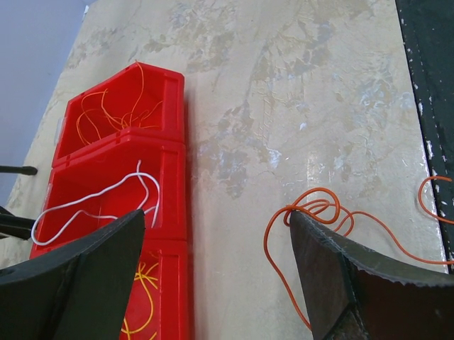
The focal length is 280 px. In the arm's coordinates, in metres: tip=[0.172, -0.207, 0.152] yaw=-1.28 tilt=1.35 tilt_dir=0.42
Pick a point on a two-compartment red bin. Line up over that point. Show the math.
Two-compartment red bin: at (109, 150)
Spot straight below the gripper: (294, 258)
Error right in the image ≈ -0.181 m
Error up in the image ≈ 0.124 m
Image right, in the arm's axes = (cos(yaw), sin(yaw)) = (cos(-1.28), sin(-1.28)) = (0.287, -0.958)
Image up, in the arm's axes = (-sin(yaw), cos(yaw)) = (0.958, 0.287)
Move = error right × image right + error up × image up = -0.181 × (0.287, -0.958) + 0.124 × (0.958, 0.287) = (0.067, 0.209) m
Goal = tip + move = (0.172, -0.207) + (0.067, 0.209) = (0.239, 0.002) m
Length of the move = √(0.067² + 0.209²) = 0.219 m
Already lined up (within 0.02 m)? 0.219 ≥ 0.02, so no
